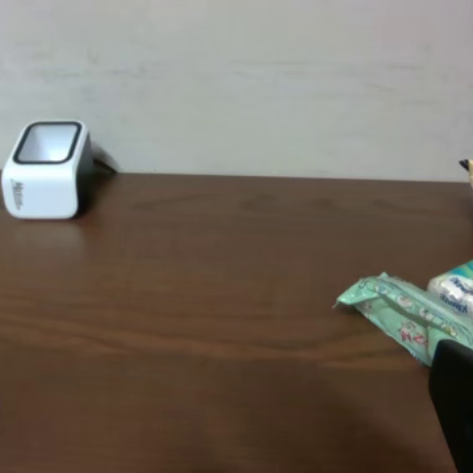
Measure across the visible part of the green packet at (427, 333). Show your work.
Actual size ≈ 4.2 cm
Endpoints: (414, 356), (444, 306)
Size in the image = √((444 - 414)² + (356 - 306)²) = 58 px
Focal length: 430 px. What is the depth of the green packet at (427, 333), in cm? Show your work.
Distance = focal length · actual size / size in the image = 430 · 4.2 / 58 = 31.1 cm
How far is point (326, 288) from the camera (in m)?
0.39
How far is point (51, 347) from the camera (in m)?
0.33
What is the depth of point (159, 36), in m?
0.53
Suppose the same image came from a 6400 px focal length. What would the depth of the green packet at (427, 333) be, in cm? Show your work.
Distance = focal length · actual size / size in the image = 6400 · 4.2 / 58 = 463.4 cm
